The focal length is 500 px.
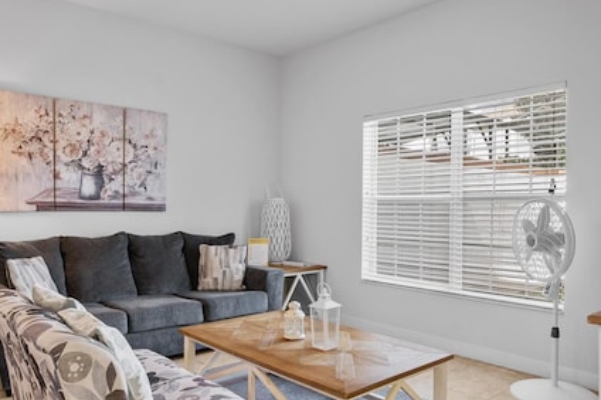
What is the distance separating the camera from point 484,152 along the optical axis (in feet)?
12.1

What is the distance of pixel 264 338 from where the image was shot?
2638 millimetres

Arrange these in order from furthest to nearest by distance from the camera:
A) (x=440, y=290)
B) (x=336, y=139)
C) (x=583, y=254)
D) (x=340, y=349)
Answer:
(x=336, y=139)
(x=440, y=290)
(x=583, y=254)
(x=340, y=349)

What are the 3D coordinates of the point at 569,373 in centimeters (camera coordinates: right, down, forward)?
(175, 113, 311)

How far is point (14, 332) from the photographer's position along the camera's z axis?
1705mm

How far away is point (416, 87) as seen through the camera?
4154 millimetres

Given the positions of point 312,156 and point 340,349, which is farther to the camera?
point 312,156

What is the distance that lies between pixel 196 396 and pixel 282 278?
2372 millimetres

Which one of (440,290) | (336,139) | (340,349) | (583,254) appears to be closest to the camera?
(340,349)

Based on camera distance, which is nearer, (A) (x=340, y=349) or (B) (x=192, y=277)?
(A) (x=340, y=349)

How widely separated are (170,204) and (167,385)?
9.18 ft

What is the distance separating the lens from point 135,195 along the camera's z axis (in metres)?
4.49

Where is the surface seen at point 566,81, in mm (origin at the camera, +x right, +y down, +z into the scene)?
(1742, -774, 3194)

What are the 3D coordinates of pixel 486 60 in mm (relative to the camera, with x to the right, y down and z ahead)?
(1381, -1030, 3644)

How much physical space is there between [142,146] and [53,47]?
39.9 inches

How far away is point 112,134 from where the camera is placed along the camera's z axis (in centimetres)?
437

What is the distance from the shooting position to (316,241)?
16.6 ft

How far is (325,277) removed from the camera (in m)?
4.95

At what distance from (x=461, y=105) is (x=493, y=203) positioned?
0.80 m

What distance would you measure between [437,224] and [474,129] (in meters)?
0.81

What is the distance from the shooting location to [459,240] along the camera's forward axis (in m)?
3.84

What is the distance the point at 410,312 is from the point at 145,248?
2284 mm

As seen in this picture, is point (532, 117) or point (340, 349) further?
point (532, 117)
